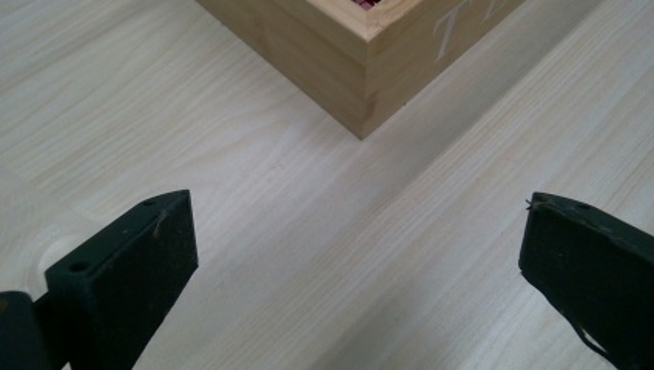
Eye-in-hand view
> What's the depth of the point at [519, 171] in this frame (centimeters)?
18.4
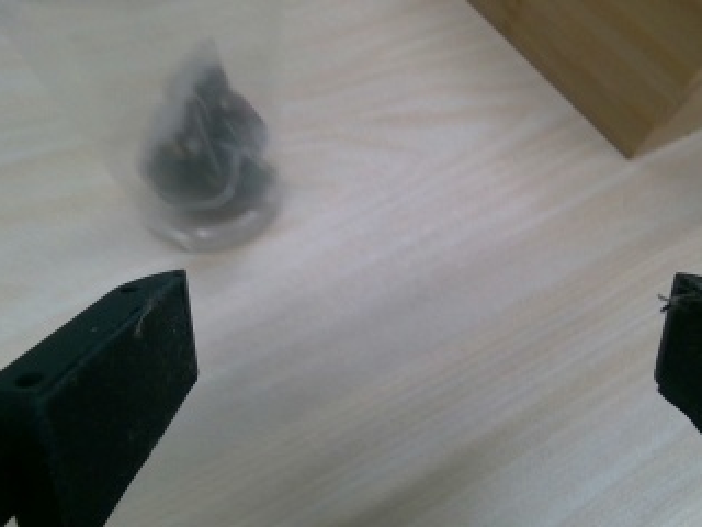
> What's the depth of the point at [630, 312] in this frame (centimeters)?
15.4
